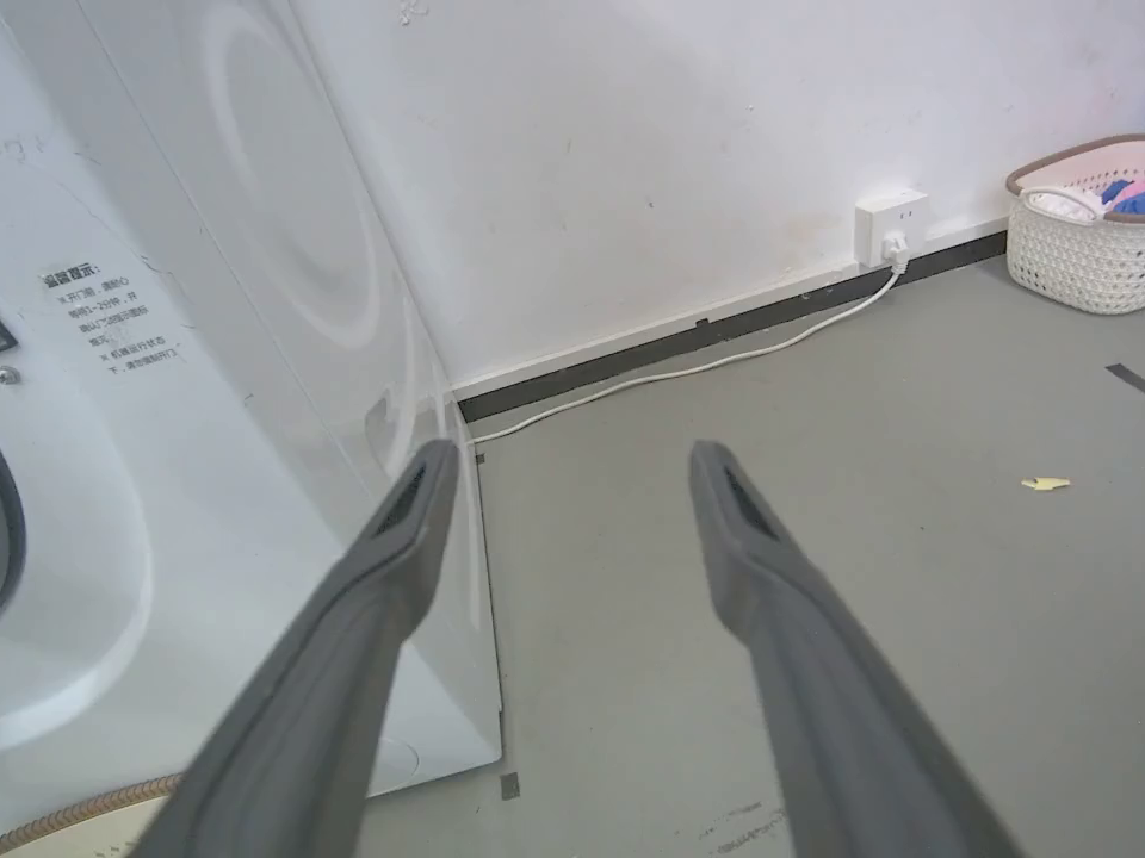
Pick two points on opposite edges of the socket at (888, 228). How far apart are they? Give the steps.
Real span ~ 11.1 cm
Edge pixels: (856, 236), (931, 218)
Span in the image = sqrt((931 - 856)**2 + (236 - 218)**2) = 77 px
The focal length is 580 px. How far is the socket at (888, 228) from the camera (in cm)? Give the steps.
Depth = focal length * real span / span in the image = 580 * 11.1 / 77 = 83.6 cm
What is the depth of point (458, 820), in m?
0.49
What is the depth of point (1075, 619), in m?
0.49
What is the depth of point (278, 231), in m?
0.36
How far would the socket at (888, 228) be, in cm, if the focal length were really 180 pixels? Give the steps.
Depth = focal length * real span / span in the image = 180 * 11.1 / 77 = 25.9 cm
